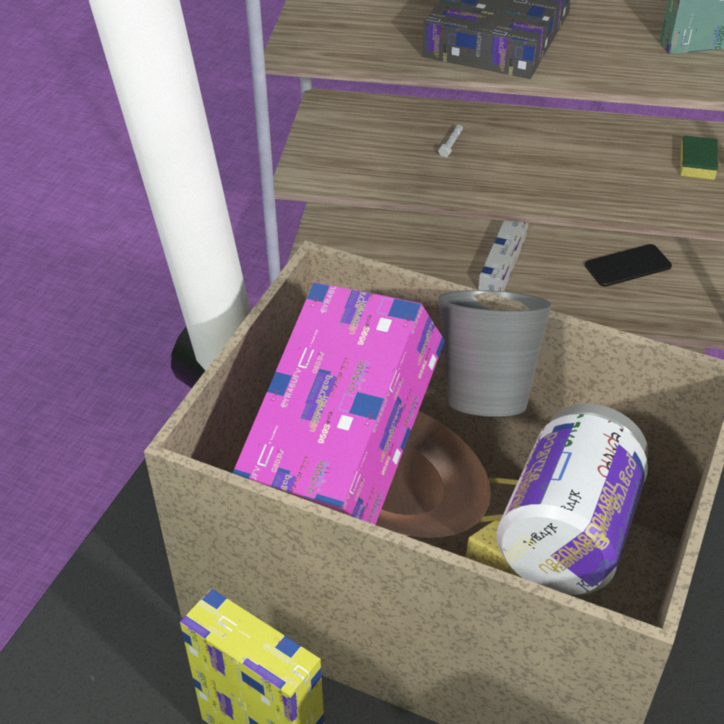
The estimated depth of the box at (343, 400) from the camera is 0.784 metres.
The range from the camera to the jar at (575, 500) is 0.758 metres.
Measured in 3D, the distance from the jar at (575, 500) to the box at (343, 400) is 0.176 metres.
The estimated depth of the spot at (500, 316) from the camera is 0.824 metres.
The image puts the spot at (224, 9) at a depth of 3.174 metres.
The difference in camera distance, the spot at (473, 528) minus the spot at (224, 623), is 0.260 metres.
